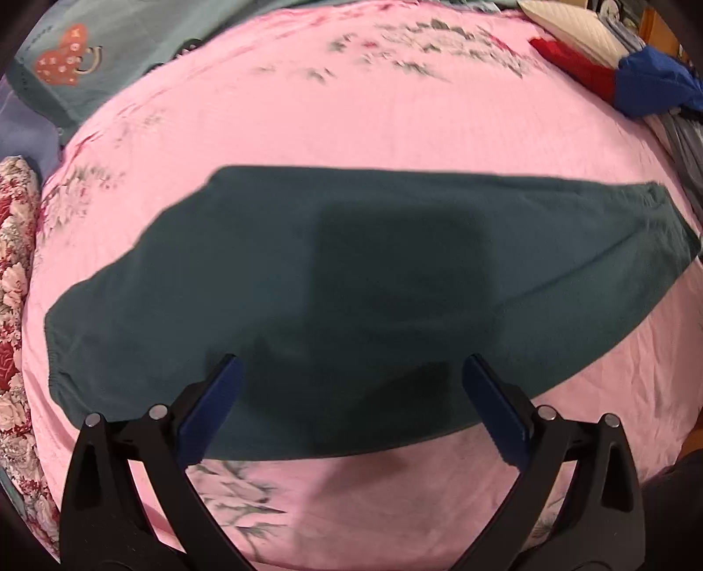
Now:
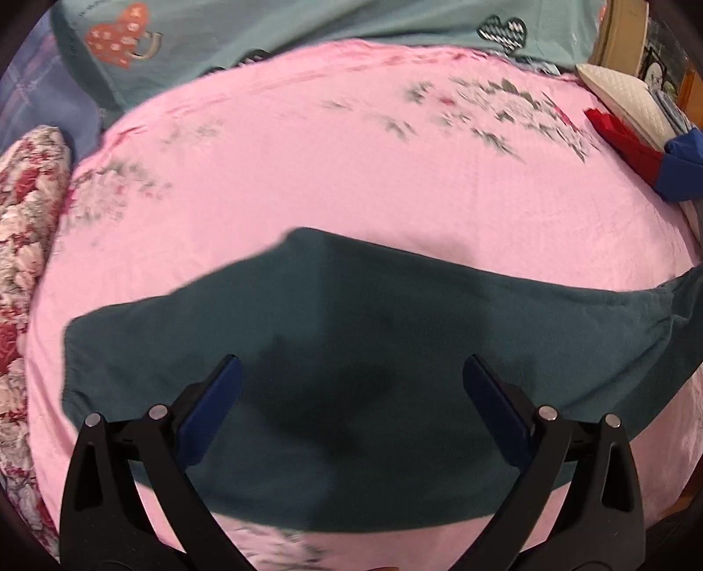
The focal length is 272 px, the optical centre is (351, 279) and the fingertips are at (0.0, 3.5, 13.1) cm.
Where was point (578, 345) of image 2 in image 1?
[526, 231]
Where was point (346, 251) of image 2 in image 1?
[261, 176]
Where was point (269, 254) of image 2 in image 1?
[195, 195]
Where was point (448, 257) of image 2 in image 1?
[362, 166]
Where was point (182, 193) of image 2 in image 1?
[134, 177]
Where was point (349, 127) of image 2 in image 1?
[275, 84]
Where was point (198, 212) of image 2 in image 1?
[147, 186]
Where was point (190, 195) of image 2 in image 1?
[141, 176]
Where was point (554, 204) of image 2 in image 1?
[484, 113]
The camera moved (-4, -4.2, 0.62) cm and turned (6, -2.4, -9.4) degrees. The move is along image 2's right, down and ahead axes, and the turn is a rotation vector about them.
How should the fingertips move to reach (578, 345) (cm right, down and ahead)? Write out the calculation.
Same point in image 1: (526, 231)
Lens distortion: too large to triangulate
Depth by eye ≈ 13.7 cm
Right of the camera ≈ 16.1 cm
Down from the camera ≈ 4.7 cm
Offset = (right, down, depth) - fingertips = (16.1, 4.7, 13.7) - (0.0, 3.5, 13.1) = (16.1, 1.2, 0.6) cm
Between the fingers? no
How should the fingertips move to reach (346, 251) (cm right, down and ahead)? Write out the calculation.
Same point in image 1: (261, 176)
Lens distortion: too large to triangulate
Depth by eye ≈ 17.2 cm
Right of the camera = (x - centre x) * depth / focal length = (346 - 351) * 17.2 / 272 = -0.3 cm
Down from the camera = (y - centre y) * depth / focal length = (251 - 279) * 17.2 / 272 = -1.8 cm
Offset = (right, down, depth) - fingertips = (-0.3, -1.8, 17.2) - (0.0, 3.5, 13.1) = (-0.3, -5.3, 4.1) cm
Between the fingers? no
